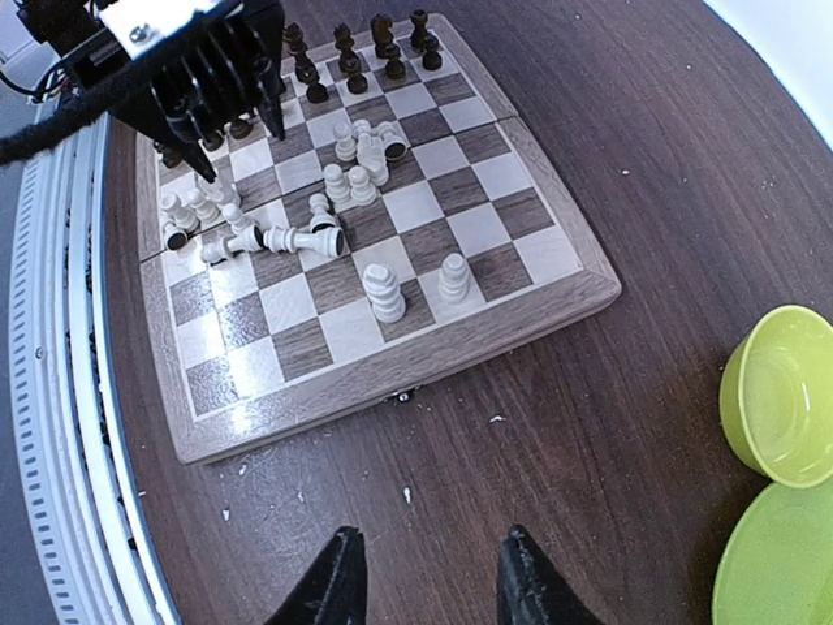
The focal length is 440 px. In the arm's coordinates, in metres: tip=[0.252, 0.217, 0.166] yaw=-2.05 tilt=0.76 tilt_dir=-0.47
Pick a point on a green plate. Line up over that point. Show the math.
Green plate: at (773, 550)
Where the gripper would land: (433, 495)
Offset right in the image ≈ 0.238 m
Offset up in the image ≈ -0.071 m
Image right, in the arm's axes = (cos(yaw), sin(yaw)) = (cos(-2.05), sin(-2.05)) = (-0.461, -0.887)
Image up, in the arm's axes = (-sin(yaw), cos(yaw)) = (0.887, -0.461)
Move = offset right × image right + offset up × image up = 0.238 × (-0.461, -0.887) + (-0.071) × (0.887, -0.461) = (-0.173, -0.178) m
Goal = tip + move = (0.252, 0.217) + (-0.173, -0.178) = (0.079, 0.039) m
Length of the move = √((-0.173)² + (-0.178)²) = 0.248 m
Lined up before the move (within 0.02 m)? 0.248 ≥ 0.02, so no
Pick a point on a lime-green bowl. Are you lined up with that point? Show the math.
Lime-green bowl: at (776, 387)
Where the gripper would land: (433, 495)
Offset right in the image ≈ 0.241 m
Offset up in the image ≈ 0.045 m
Image right, in the arm's axes = (cos(yaw), sin(yaw)) = (cos(-2.05), sin(-2.05)) = (-0.461, -0.887)
Image up, in the arm's axes = (-sin(yaw), cos(yaw)) = (0.887, -0.461)
Move = offset right × image right + offset up × image up = 0.241 × (-0.461, -0.887) + 0.045 × (0.887, -0.461) = (-0.071, -0.235) m
Goal = tip + move = (0.252, 0.217) + (-0.071, -0.235) = (0.181, -0.018) m
Length of the move = √((-0.071)² + (-0.235)²) = 0.245 m
Lined up (within 0.02 m)? 0.245 ≥ 0.02, so no
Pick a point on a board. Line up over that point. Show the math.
Board: at (273, 348)
Where the gripper would land: (433, 495)
Offset right in the image ≈ -0.090 m
Offset up in the image ≈ 0.083 m
Image right, in the arm's axes = (cos(yaw), sin(yaw)) = (cos(-2.05), sin(-2.05)) = (-0.461, -0.887)
Image up, in the arm's axes = (-sin(yaw), cos(yaw)) = (0.887, -0.461)
Move = offset right × image right + offset up × image up = -0.090 × (-0.461, -0.887) + 0.083 × (0.887, -0.461) = (0.115, 0.042) m
Goal = tip + move = (0.252, 0.217) + (0.115, 0.042) = (0.367, 0.259) m
Length of the move = √(0.115² + 0.042²) = 0.122 m
Lined up before the move (within 0.02 m)? 0.122 ≥ 0.02, so no
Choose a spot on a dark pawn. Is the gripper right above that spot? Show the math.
Dark pawn: at (432, 59)
Where the gripper would land: (433, 495)
Offset right in the image ≈ 0.007 m
Offset up in the image ≈ 0.300 m
Image right, in the arm's axes = (cos(yaw), sin(yaw)) = (cos(-2.05), sin(-2.05)) = (-0.461, -0.887)
Image up, in the arm's axes = (-sin(yaw), cos(yaw)) = (0.887, -0.461)
Move = offset right × image right + offset up × image up = 0.007 × (-0.461, -0.887) + 0.300 × (0.887, -0.461) = (0.263, -0.145) m
Goal = tip + move = (0.252, 0.217) + (0.263, -0.145) = (0.515, 0.072) m
Length of the move = √(0.263² + (-0.145)²) = 0.300 m
Lined up (within 0.02 m)? 0.300 ≥ 0.02, so no
